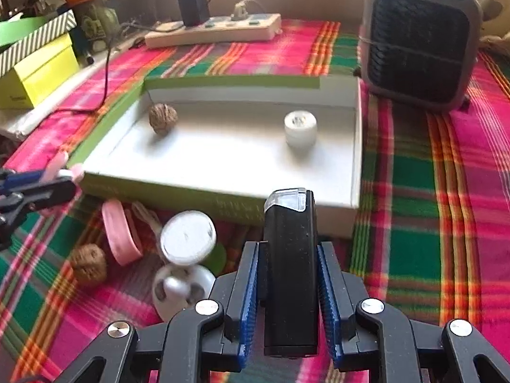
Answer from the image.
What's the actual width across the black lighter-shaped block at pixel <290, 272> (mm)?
19

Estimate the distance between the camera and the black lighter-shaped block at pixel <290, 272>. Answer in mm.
104

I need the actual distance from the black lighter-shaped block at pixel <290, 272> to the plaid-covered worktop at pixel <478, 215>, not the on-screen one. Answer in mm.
167

